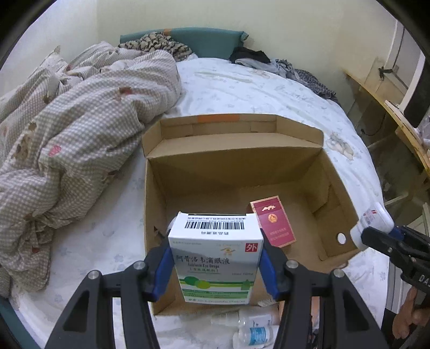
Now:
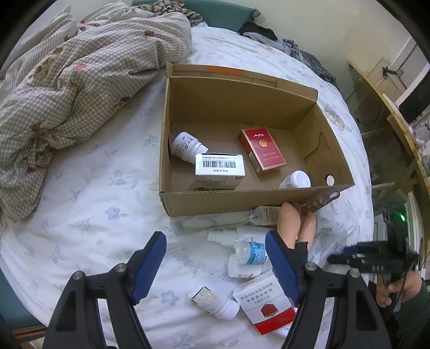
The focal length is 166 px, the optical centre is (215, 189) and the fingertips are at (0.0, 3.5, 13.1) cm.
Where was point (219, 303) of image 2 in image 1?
out of view
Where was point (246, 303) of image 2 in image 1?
out of view
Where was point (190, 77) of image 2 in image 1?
[172, 154]
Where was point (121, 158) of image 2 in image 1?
[119, 241]
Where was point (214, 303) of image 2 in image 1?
out of view
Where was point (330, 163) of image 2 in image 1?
[341, 221]
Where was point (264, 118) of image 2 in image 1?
[266, 174]
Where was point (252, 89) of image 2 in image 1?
[246, 155]
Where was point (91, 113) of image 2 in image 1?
[79, 197]
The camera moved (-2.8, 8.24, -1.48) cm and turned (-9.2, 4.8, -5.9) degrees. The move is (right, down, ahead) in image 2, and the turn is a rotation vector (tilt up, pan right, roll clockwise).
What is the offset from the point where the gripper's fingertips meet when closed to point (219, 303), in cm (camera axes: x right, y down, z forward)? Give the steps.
In image 1: out of view, so can't triangulate
Depth by eye: about 15.7 cm
Right of the camera: about 0.5 cm
Down from the camera: about 13.0 cm
Offset = (right, down, depth) - fingertips = (0.5, 13.0, 15.7) - (0.0, 3.5, 13.1) = (0.5, 9.5, 2.6) cm
Would the fingertips close on that exact spot? no
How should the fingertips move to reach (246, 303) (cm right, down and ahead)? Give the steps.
In image 1: out of view, so can't triangulate
Depth by eye: about 16.9 cm
Right of the camera: about 3.7 cm
Down from the camera: about 14.2 cm
Offset = (right, down, depth) - fingertips = (3.7, 14.2, 16.9) - (0.0, 3.5, 13.1) = (3.7, 10.7, 3.8) cm
Would the fingertips close on that exact spot? no
